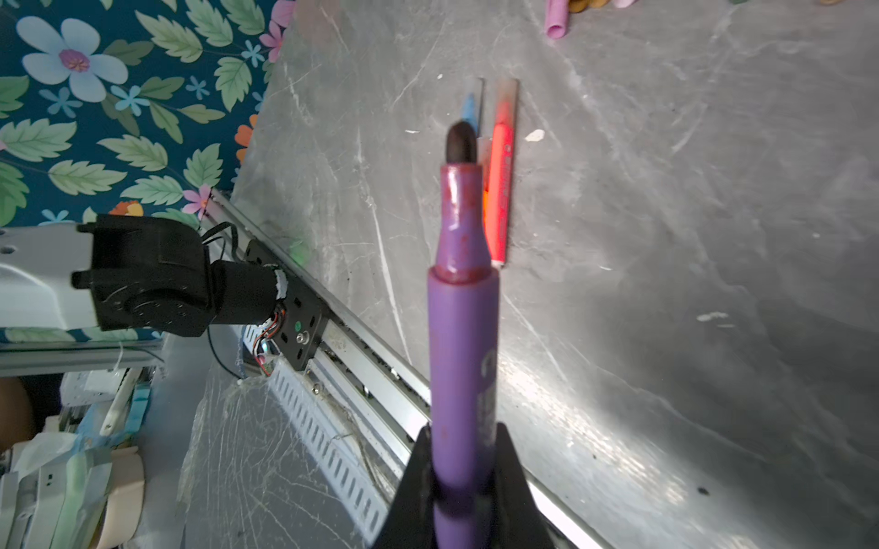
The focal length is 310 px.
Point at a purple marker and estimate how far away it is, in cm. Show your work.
Location: (462, 277)
Edges: (429, 335), (497, 335)
Size in pixels = 497 - 429 = 68 px
Actual size ≈ 1.4 cm
Depth = focal length · actual size / size in pixels = 310 · 1.4 / 68 = 6.4 cm
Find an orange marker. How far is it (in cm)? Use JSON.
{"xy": [508, 88], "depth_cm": 24.0}
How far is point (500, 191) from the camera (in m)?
0.216
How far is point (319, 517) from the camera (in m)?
0.274
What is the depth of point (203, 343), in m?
0.463
